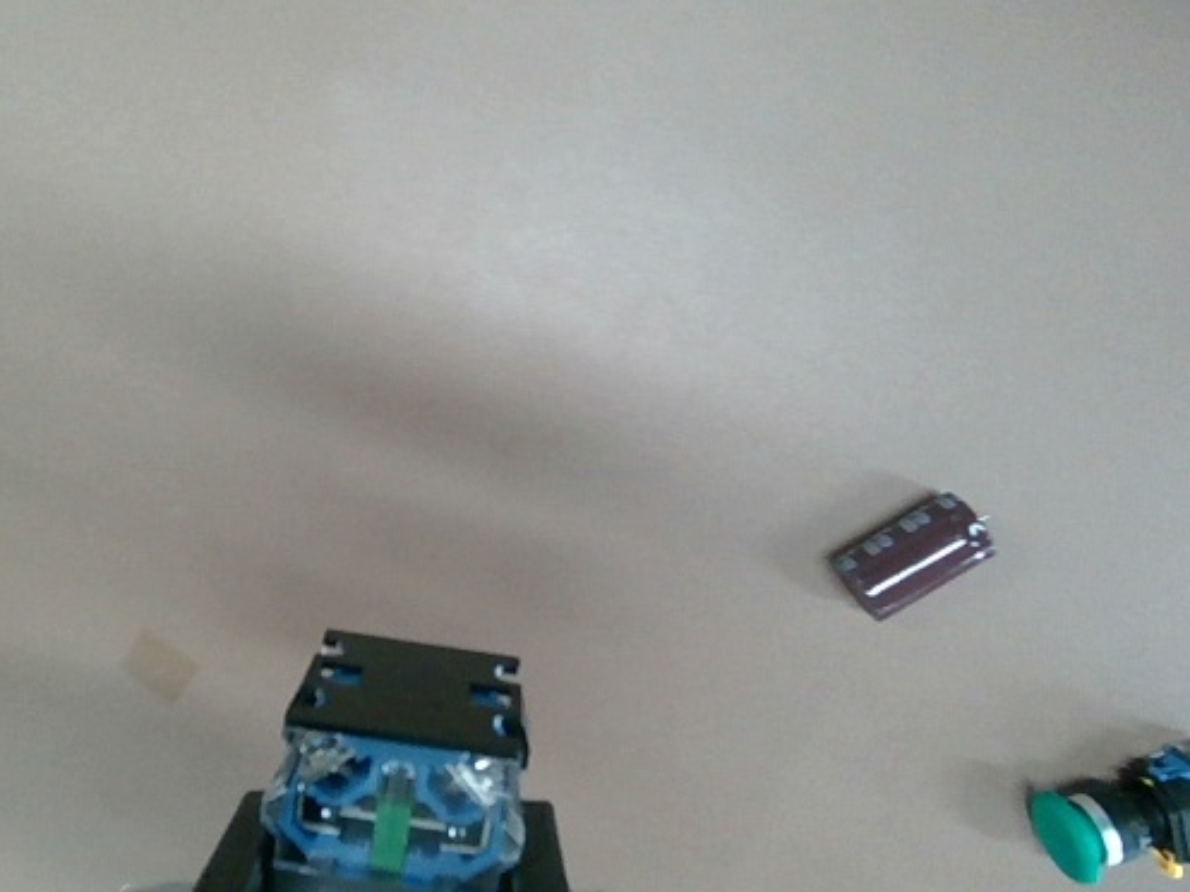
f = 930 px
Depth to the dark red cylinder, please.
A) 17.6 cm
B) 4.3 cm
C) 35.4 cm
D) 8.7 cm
C) 35.4 cm
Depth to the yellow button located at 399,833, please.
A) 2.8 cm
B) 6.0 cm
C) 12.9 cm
C) 12.9 cm
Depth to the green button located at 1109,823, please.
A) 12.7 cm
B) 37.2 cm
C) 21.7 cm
B) 37.2 cm
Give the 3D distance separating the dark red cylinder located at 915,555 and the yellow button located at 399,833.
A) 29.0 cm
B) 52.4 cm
A) 29.0 cm
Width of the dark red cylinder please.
3.3 cm
